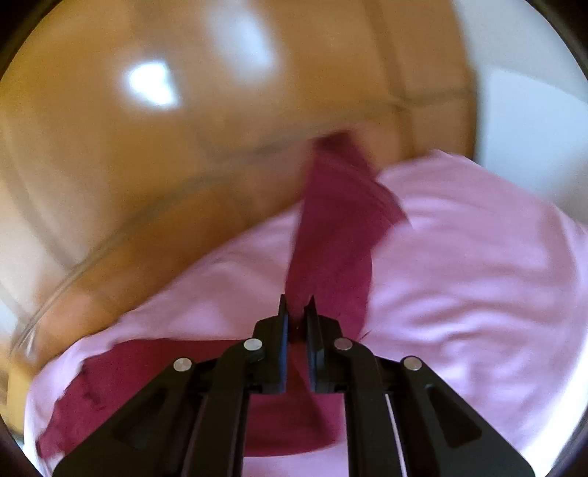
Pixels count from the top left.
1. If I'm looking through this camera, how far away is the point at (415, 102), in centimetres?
about 37.2 cm
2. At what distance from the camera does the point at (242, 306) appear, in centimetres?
about 27.2 cm
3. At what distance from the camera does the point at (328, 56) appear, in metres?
about 0.274 m
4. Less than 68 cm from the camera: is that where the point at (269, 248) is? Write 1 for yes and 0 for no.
1
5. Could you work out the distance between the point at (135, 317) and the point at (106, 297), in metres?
about 0.158 m
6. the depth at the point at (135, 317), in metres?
about 0.316 m
